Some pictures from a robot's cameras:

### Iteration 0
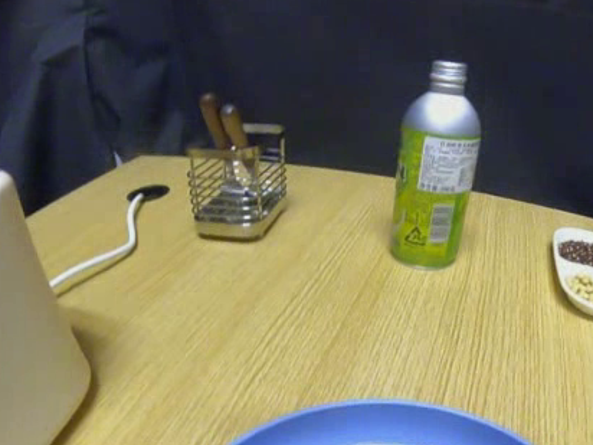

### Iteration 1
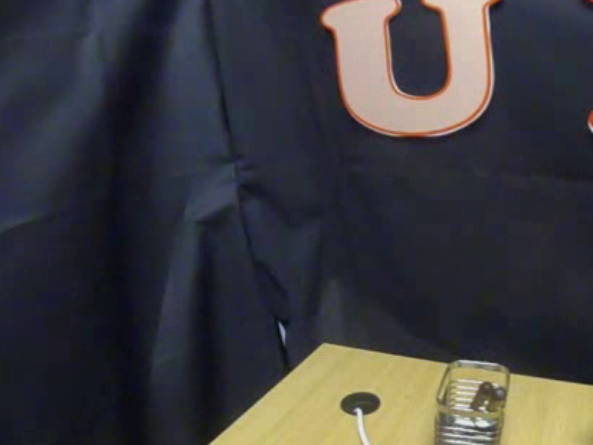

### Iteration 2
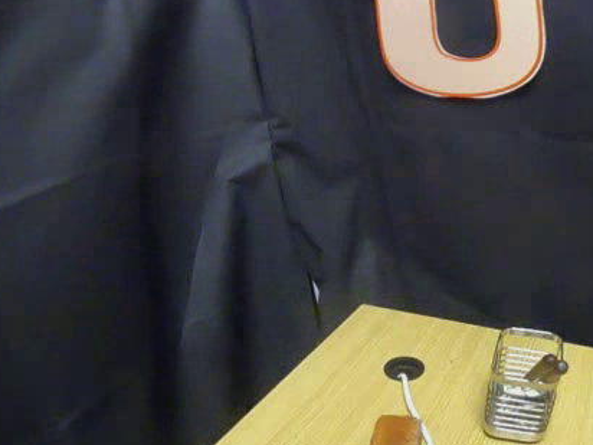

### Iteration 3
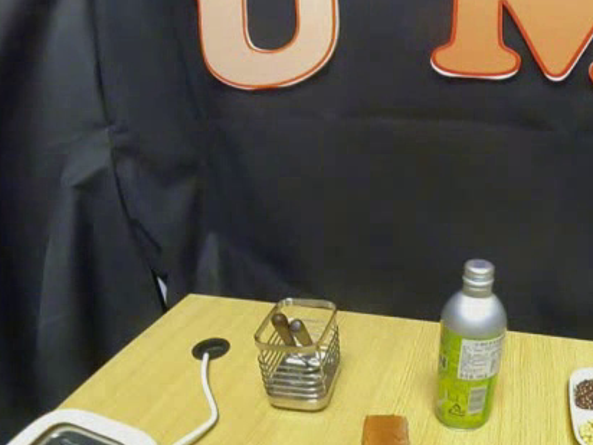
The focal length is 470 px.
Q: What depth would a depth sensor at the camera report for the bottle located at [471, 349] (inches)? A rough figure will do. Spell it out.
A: Fifteen inches
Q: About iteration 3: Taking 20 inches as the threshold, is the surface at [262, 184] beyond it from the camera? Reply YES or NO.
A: YES
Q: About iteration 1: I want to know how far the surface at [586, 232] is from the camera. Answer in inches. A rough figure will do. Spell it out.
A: Twenty-four inches
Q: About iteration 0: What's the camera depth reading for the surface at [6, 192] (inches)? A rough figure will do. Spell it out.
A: Eight inches
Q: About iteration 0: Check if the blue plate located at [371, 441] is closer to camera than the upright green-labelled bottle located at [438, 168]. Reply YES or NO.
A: YES
